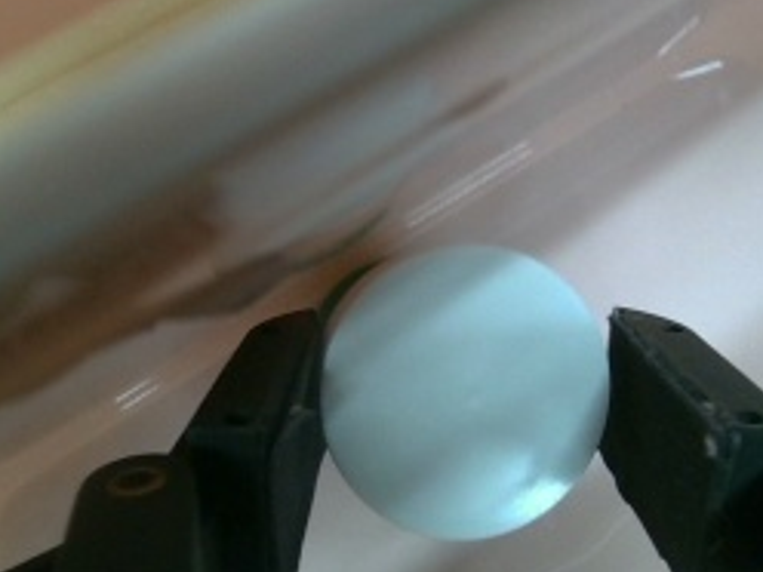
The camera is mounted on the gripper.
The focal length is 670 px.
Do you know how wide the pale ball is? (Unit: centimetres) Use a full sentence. To grasp the pale ball, the gripper must open about 3.7 centimeters.
